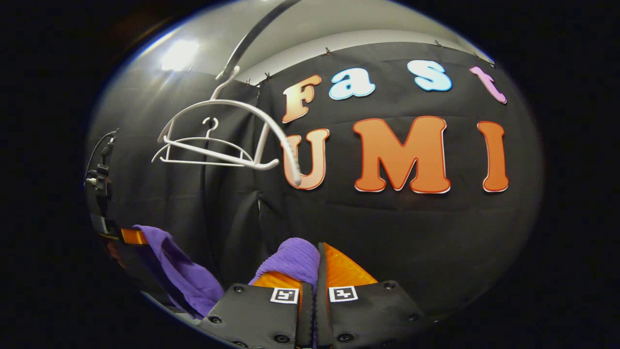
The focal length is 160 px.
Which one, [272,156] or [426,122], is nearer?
[426,122]

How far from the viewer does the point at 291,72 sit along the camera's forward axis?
0.921 m

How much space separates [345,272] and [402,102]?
68.6cm

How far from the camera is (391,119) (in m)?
0.523

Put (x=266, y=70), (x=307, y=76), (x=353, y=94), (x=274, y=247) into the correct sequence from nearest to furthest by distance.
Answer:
(x=353, y=94), (x=307, y=76), (x=274, y=247), (x=266, y=70)

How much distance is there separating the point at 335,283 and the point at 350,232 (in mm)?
632

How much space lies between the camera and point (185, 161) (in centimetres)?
70.3

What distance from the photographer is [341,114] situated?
66.2 cm

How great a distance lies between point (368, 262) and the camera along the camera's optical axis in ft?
1.896

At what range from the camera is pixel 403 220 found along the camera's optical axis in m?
0.510

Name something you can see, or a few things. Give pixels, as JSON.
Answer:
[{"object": "bare white hangers", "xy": [218, 145]}]

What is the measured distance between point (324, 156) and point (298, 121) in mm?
303

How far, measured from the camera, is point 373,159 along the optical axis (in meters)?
0.579

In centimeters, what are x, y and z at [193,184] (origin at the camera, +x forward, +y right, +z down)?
(73.8, -70.6, 4.5)

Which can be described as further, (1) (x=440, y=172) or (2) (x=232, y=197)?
(2) (x=232, y=197)

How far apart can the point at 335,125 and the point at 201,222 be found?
975 mm

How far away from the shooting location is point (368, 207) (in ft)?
1.974

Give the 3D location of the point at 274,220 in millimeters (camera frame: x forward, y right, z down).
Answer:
(983, -245, 318)
